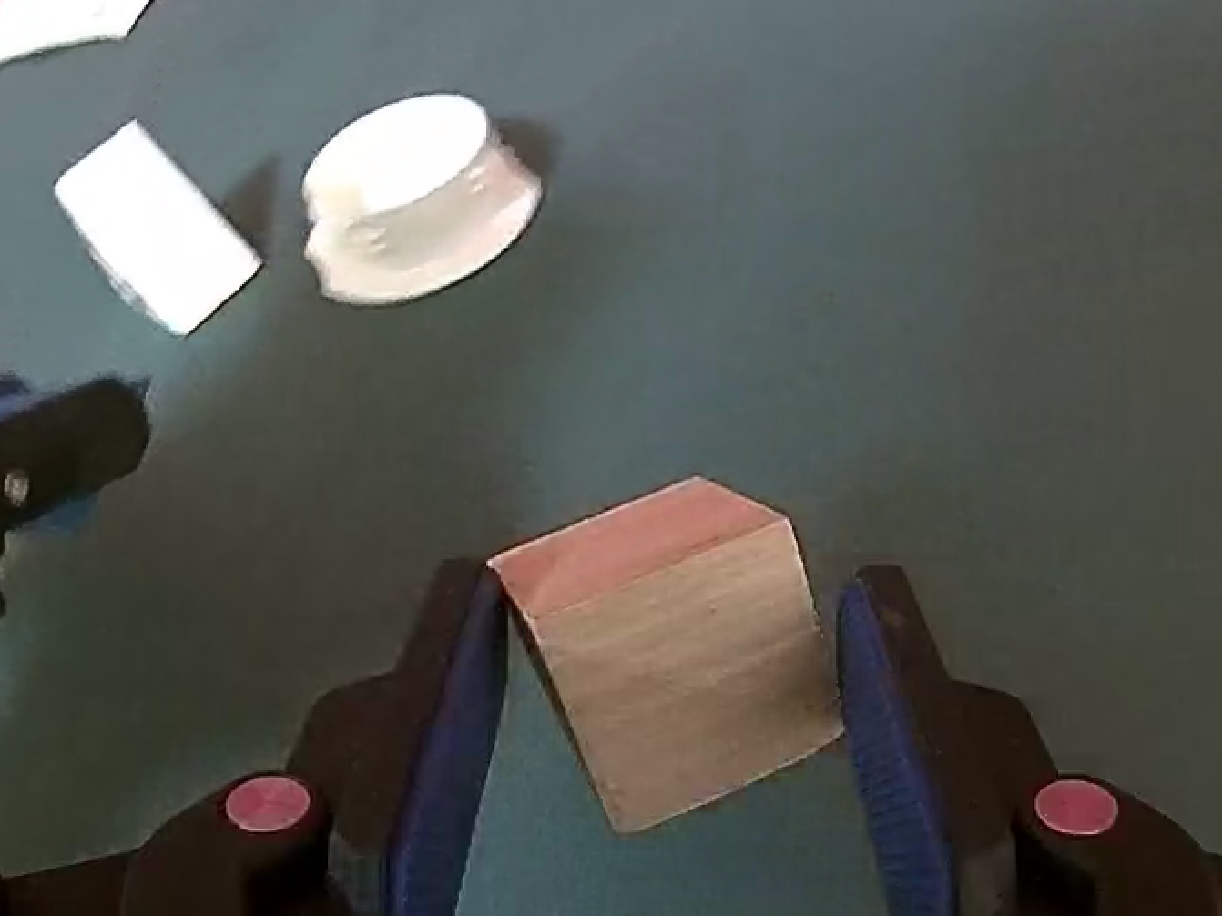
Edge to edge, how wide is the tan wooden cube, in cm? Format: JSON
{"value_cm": 3.0}

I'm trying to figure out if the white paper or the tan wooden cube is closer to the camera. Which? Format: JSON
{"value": "tan wooden cube"}

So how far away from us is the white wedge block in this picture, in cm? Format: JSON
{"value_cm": 29.5}

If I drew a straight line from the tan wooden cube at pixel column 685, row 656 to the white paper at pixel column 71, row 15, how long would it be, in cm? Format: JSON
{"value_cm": 52.6}

